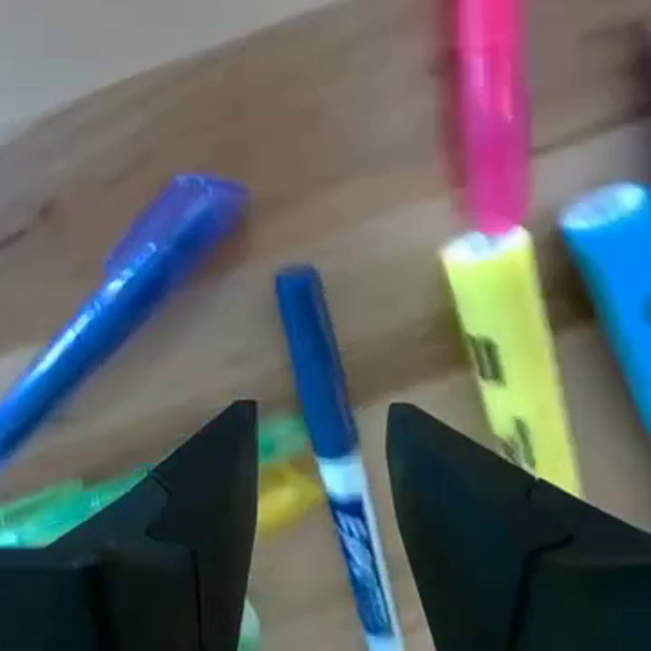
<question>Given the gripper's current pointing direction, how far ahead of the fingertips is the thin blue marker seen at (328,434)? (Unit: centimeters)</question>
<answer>2.4 cm.</answer>
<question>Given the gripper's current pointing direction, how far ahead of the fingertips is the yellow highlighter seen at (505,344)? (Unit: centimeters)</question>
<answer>2.1 cm.</answer>
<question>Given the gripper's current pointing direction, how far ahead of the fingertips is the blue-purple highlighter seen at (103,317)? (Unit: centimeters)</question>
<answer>1.7 cm.</answer>
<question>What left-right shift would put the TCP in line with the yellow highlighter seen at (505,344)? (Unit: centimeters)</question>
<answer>Right: 3.9 cm.</answer>
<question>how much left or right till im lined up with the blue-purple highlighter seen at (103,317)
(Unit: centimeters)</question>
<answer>Left: 4.6 cm.</answer>
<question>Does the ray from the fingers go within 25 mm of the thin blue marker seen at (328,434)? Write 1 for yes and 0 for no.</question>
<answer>1</answer>
